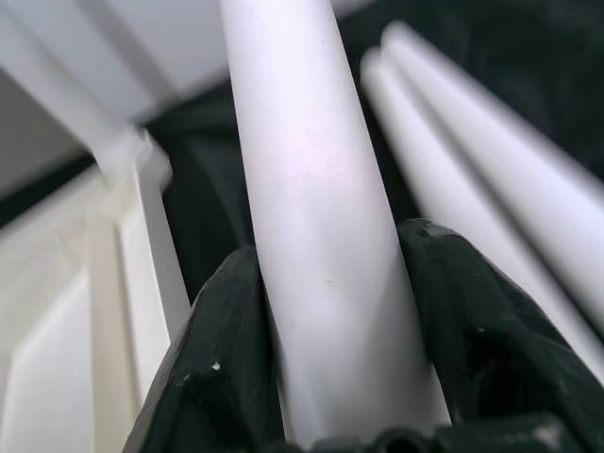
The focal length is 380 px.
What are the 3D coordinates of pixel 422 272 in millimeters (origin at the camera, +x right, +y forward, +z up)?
(23, 72, -10)

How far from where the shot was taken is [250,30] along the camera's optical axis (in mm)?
100

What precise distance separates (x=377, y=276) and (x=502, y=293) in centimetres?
2.2

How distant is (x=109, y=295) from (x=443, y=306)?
0.19 m

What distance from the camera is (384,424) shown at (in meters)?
0.07

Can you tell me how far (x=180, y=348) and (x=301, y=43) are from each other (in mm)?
77

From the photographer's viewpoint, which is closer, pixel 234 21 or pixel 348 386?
pixel 348 386

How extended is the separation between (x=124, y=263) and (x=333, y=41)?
0.19 m

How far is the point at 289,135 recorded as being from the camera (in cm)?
8.7

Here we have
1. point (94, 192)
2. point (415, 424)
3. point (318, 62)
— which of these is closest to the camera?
point (415, 424)

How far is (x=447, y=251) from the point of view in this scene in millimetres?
70

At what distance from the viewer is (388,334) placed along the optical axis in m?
0.07

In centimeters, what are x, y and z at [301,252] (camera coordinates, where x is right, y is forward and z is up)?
(0.0, 7.7, -0.6)

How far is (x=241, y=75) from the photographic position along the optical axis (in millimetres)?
100

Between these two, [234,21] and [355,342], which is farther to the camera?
[234,21]

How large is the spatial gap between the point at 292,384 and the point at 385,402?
1.8 centimetres

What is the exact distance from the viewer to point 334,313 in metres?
0.07

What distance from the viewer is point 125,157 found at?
0.982 feet

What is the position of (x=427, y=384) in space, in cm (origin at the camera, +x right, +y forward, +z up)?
(2.4, 7.3, -3.1)

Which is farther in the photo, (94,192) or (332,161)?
(94,192)

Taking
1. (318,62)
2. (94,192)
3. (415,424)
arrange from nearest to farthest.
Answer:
(415,424)
(318,62)
(94,192)

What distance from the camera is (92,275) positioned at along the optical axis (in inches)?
8.48

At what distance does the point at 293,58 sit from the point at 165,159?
227 millimetres
